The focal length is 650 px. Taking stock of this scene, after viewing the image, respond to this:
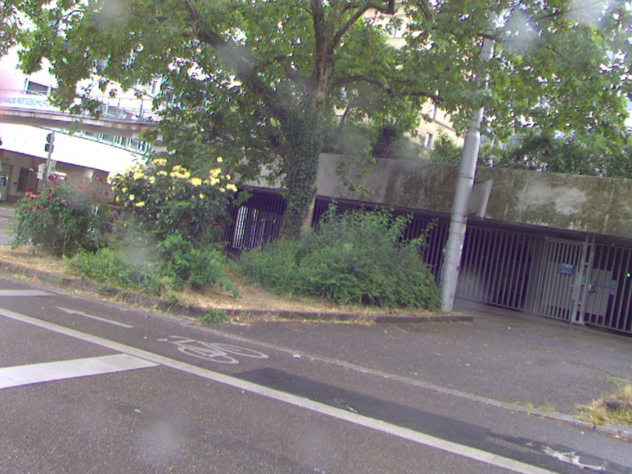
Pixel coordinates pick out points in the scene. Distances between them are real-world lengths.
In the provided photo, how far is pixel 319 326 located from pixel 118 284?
11.2 feet

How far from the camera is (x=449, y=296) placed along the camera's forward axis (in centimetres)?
1489

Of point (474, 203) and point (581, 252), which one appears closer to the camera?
point (474, 203)

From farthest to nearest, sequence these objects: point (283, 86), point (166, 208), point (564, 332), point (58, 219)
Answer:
point (283, 86) > point (564, 332) > point (58, 219) > point (166, 208)

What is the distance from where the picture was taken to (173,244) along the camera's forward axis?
10.9 meters

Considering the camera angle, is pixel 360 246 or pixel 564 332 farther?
pixel 564 332

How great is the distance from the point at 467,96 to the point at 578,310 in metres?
10.9

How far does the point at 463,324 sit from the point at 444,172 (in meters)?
7.49

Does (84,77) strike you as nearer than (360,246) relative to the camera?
No

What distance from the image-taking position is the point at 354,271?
12.9 meters

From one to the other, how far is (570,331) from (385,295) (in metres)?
6.36

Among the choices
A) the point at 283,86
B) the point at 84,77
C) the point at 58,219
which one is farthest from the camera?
the point at 283,86

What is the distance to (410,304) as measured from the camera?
46.7 feet

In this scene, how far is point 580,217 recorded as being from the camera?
59.4 ft

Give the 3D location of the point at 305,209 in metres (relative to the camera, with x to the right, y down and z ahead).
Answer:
(-0.27, -0.66, 16.01)

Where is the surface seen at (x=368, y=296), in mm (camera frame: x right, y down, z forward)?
(1061, 1168, 13209)

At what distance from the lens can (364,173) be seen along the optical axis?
18935 millimetres

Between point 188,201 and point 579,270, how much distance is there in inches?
499

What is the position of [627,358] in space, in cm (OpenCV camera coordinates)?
(600, 225, 1272)

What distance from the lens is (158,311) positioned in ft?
31.8

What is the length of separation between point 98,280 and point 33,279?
1360mm

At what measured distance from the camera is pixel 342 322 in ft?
38.1

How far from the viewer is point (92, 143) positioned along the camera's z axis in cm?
4261
